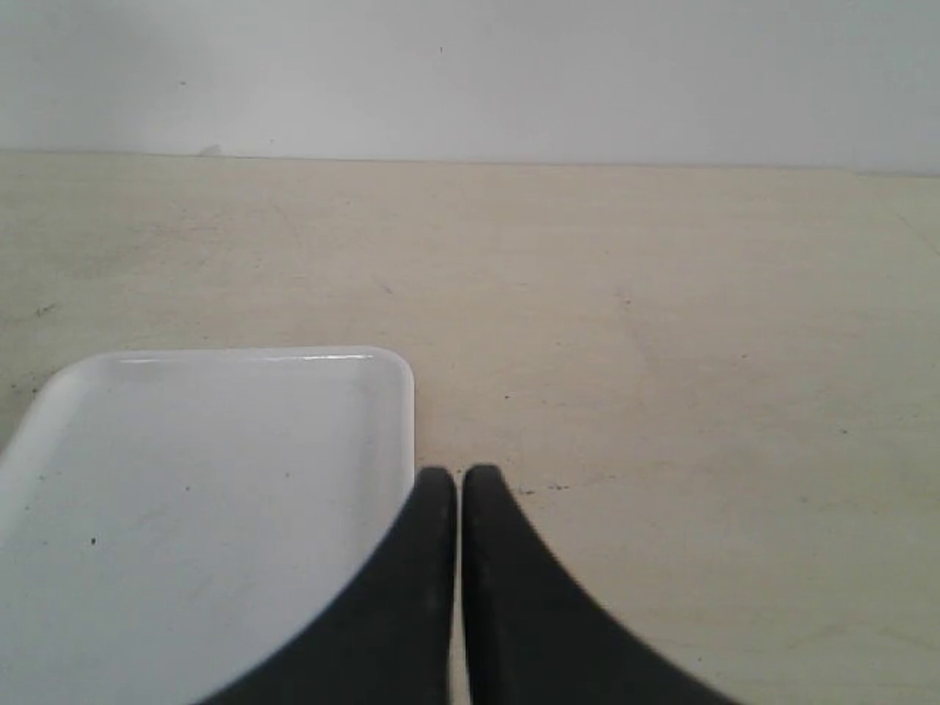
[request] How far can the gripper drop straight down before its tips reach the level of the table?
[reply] The drop is 17.5 cm.
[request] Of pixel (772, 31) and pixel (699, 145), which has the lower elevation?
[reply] It's pixel (699, 145).
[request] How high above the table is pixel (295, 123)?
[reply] It's 3.4 cm up.
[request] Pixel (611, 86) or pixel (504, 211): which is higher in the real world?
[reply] Pixel (611, 86) is higher.
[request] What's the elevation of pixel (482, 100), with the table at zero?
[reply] It's 5.9 cm up.
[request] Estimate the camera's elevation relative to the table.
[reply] The camera is at 27.2 cm.
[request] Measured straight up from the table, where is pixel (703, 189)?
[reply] Its height is 0.0 cm.
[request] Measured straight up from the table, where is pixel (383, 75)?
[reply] Its height is 7.9 cm.
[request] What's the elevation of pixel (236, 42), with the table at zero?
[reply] Its height is 10.2 cm.
